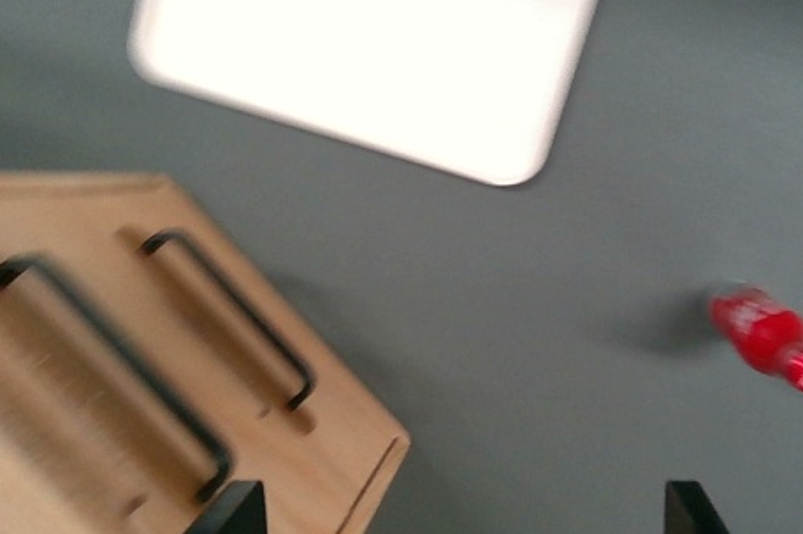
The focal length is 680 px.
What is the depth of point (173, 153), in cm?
62.8
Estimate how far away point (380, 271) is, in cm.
63.2
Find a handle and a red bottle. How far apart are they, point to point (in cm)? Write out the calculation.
Handle: pixel (18, 266), depth ≈ 37.2 cm
Red bottle: pixel (770, 336), depth ≈ 48.7 cm
Difference in the image plane ≈ 46.5 cm
Depth difference = 48.7 − 37.2 = 11.5 cm
Total distance = √(difference in the image plane² + depth difference²) = √(46.5² + 11.5²) = 47.9 cm
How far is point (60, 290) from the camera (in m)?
0.38
